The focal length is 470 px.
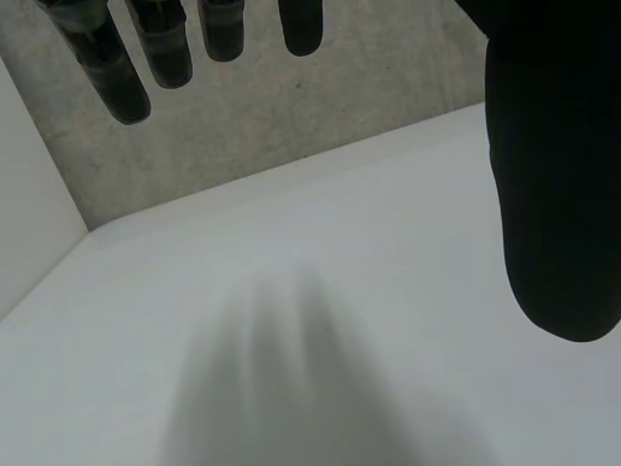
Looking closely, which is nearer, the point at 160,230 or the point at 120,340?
the point at 120,340

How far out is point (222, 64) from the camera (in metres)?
0.648

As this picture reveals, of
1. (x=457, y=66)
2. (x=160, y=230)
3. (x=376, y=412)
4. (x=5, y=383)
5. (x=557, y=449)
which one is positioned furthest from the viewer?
(x=457, y=66)

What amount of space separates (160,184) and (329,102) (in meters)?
0.273

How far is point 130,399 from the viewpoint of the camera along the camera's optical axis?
10.09 inches

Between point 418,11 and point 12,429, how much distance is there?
648 millimetres

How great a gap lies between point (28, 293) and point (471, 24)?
65.4cm

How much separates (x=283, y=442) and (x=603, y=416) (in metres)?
0.119

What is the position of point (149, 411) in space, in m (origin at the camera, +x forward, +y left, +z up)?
(0.241, 0.082, -0.091)

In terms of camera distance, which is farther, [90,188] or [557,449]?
[90,188]

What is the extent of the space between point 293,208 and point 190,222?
14.5 centimetres

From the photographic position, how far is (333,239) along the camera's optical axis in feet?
1.240

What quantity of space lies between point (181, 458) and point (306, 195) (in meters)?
0.346

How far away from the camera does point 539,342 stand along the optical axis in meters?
0.200

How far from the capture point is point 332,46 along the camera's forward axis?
653 mm

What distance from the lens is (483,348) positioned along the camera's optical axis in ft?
0.681

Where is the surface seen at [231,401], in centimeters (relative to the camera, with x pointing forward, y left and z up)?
(22.7, 3.8, -8.1)

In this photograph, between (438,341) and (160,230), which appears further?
(160,230)

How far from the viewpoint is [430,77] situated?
26.76 inches

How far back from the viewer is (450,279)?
26.9 centimetres

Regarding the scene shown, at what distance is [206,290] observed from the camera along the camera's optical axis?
0.360 metres

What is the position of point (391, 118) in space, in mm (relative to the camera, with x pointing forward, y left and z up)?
(694, -120, 168)

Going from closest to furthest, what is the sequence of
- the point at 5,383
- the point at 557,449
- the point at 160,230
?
the point at 557,449, the point at 5,383, the point at 160,230
